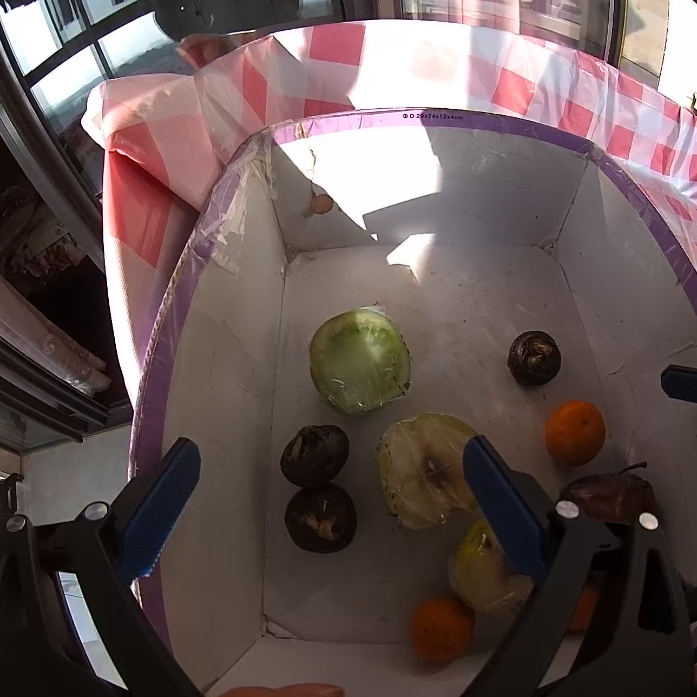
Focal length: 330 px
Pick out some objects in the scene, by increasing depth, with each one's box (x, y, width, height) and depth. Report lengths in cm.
- pale cut fruit: [449, 518, 83, 101], 11.9 cm
- dark brown water chestnut: [284, 483, 73, 71], 16.1 cm
- pale cut fruit: [377, 413, 101, 116], 16.3 cm
- dark brown water chestnut: [280, 425, 69, 63], 16.9 cm
- dark brown water chestnut: [507, 331, 54, 55], 18.6 cm
- green cut vegetable: [310, 308, 101, 106], 18.9 cm

